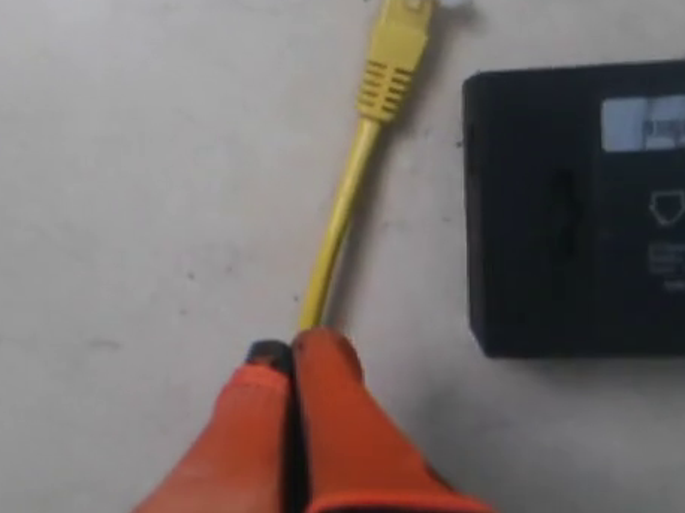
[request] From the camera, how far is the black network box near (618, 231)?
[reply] approximately 13.7 centimetres
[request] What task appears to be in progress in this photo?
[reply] Grasping or handling a yellow cable
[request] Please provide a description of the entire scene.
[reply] A yellow cable with a ribbed connector boot extends across a pale surface from the tips of a pair of orange gripper fingers. To the right lies a black box with a light label and pale printed markings, partly cut off by the edge of the photo.
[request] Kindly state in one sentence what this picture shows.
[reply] The picture shows orange gripper fingers at the end of a yellow cable on a pale surface, with a black box to the right.
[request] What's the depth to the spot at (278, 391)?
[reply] approximately 9.9 centimetres
